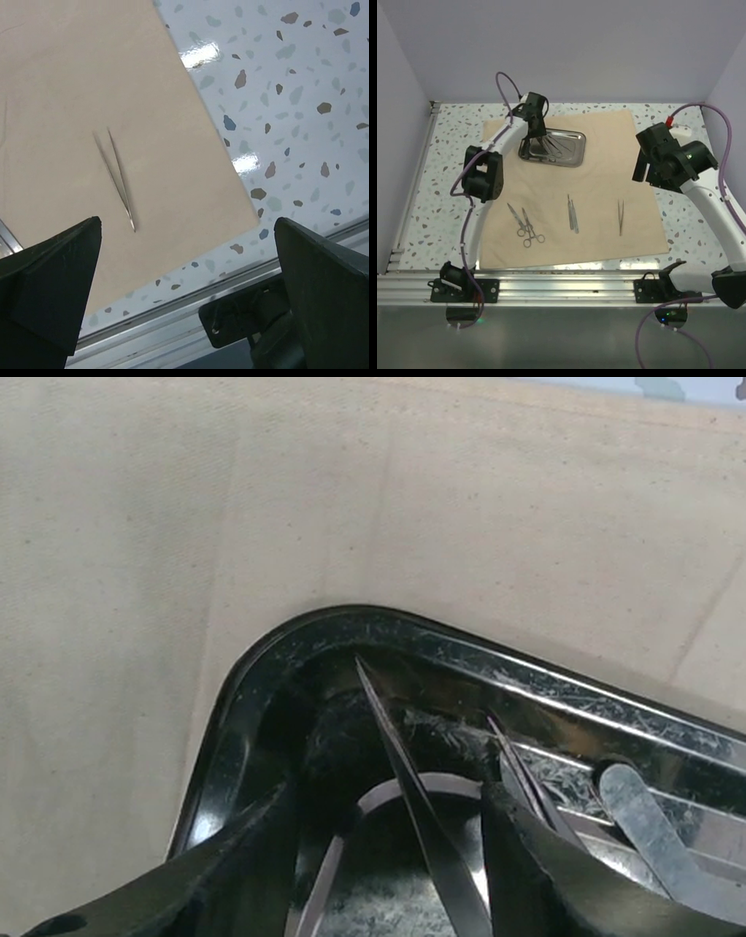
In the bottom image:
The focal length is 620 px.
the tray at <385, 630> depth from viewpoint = 14.6 cm
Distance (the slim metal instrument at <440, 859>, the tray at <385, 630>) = 6.0 cm
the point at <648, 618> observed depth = 15.0 cm
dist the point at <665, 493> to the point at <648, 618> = 3.1 cm
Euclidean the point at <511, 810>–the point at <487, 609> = 5.2 cm
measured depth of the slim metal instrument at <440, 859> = 15.4 cm
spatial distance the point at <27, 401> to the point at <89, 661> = 5.8 cm
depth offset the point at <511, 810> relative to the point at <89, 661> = -3.2 cm
